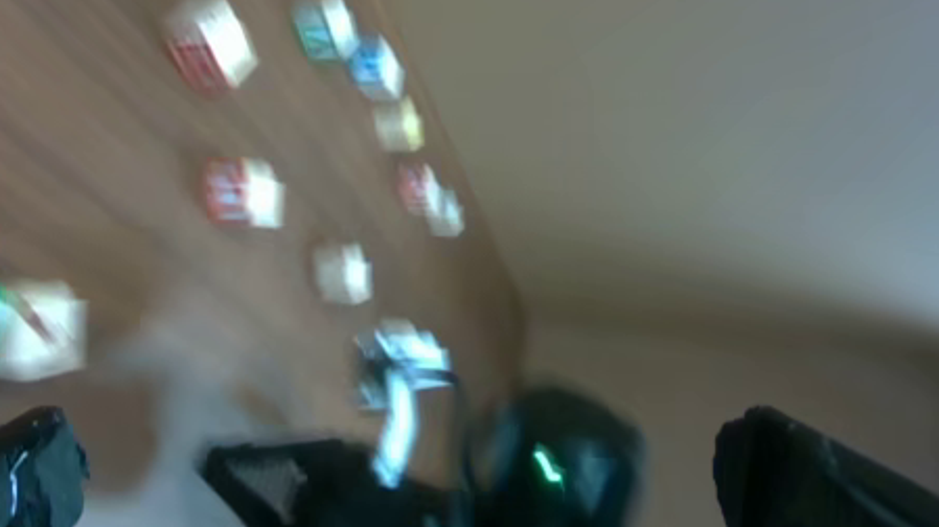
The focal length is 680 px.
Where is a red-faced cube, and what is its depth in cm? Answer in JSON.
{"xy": [210, 49], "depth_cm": 36.4}
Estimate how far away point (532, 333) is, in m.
1.260
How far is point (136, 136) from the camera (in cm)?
35.4
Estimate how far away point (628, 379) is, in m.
1.161
